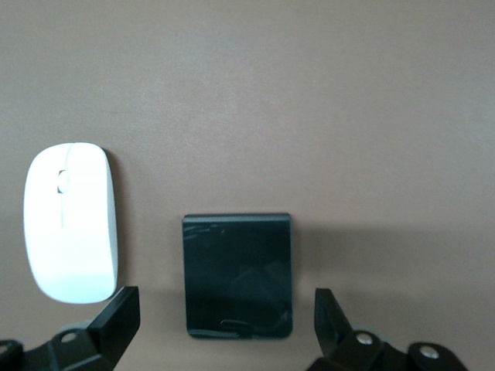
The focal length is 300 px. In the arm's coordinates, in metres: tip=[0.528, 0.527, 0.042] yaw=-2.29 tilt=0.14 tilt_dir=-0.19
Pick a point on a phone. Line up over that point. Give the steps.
Phone: at (238, 275)
Where the gripper would land: (236, 277)
Offset right in the picture ~ 0.002 m
Offset up in the picture ~ 0.002 m
Picture right, in the arm's axes = (cos(yaw), sin(yaw)) = (cos(-2.29), sin(-2.29)) = (-0.659, -0.752)
Picture up, in the arm's axes = (-sin(yaw), cos(yaw)) = (0.752, -0.659)
Move = offset right * picture right + offset up * picture up = 0.002 * (-0.659, -0.752) + 0.002 * (0.752, -0.659) = (0.000, -0.003) m
Target = tip + move = (0.528, 0.527) + (0.000, -0.003) = (0.528, 0.524) m
Length of the move = sqrt(0.000**2 + (-0.003)**2) = 0.003 m
Lined up before the move (within 0.02 m)? 0.003 < 0.02, so yes
